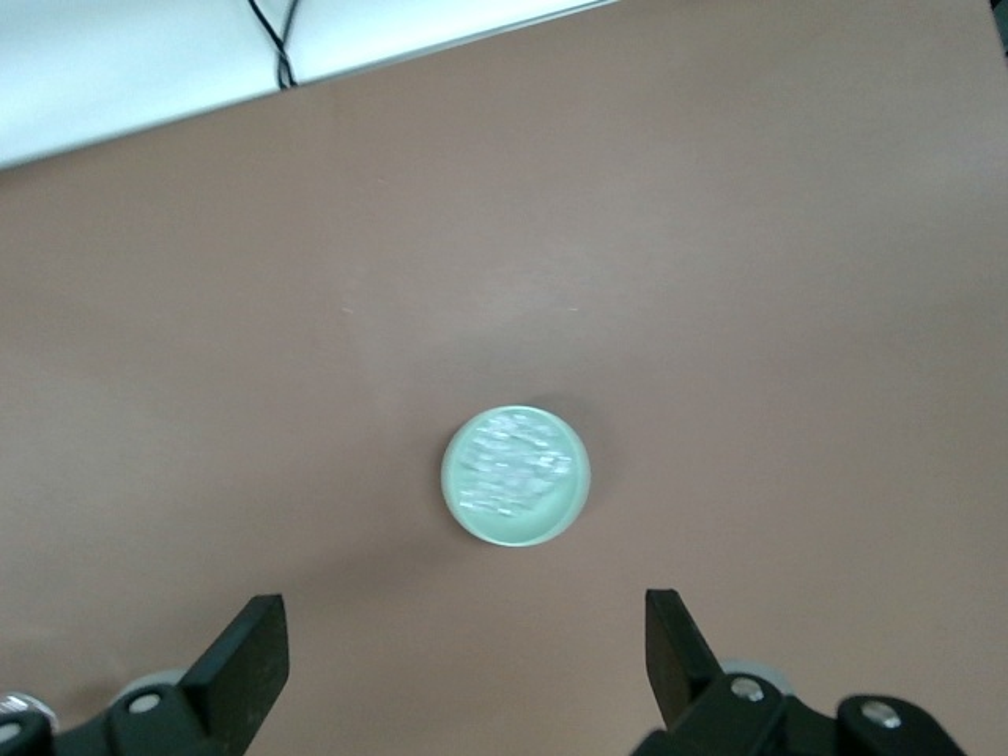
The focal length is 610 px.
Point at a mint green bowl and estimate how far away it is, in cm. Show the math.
Pixel: (515, 473)
Edges: (441, 475), (589, 475)
Size in pixels = 589 - 441 = 148 px
Actual size ~ 14.3 cm
Distance from the camera = focal length * actual size / size in pixels = 610 * 14.3 / 148 = 58.9 cm
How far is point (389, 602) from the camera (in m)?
0.621
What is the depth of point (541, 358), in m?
0.628
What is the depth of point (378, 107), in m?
0.613
